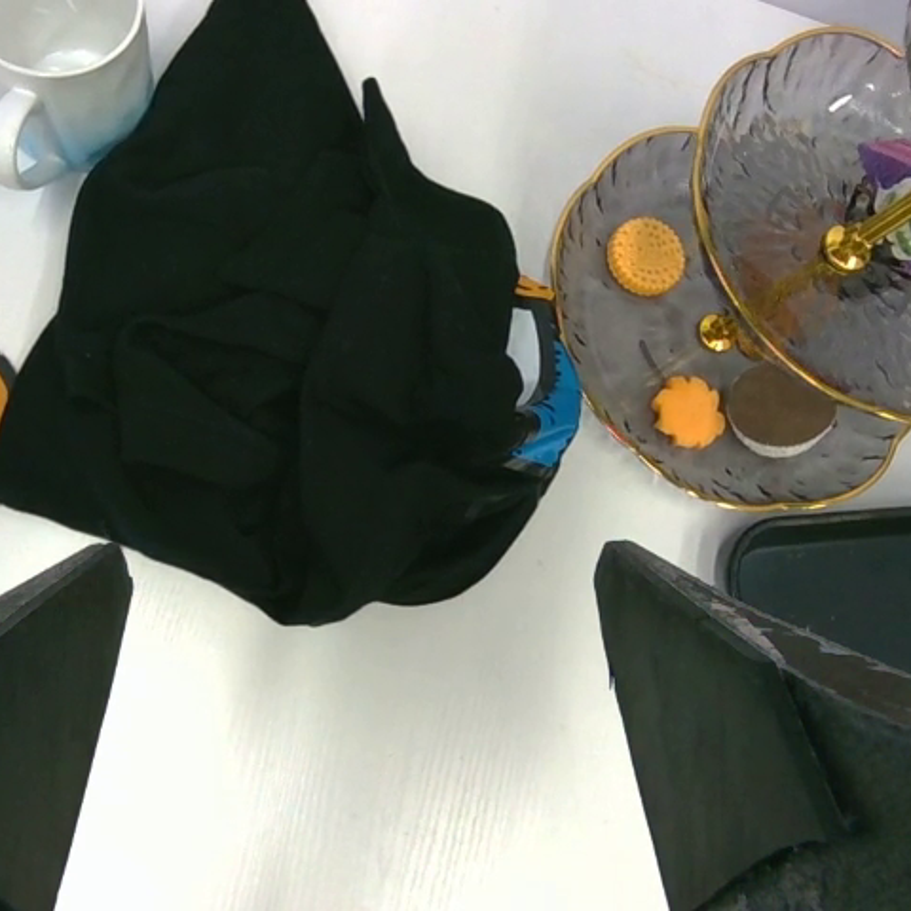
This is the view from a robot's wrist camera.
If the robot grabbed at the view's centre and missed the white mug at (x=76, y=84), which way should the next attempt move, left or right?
Left
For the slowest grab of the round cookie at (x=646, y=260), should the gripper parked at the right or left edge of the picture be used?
Left
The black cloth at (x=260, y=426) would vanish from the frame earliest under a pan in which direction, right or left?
Right
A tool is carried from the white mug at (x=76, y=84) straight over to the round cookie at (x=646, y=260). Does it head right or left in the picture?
Right
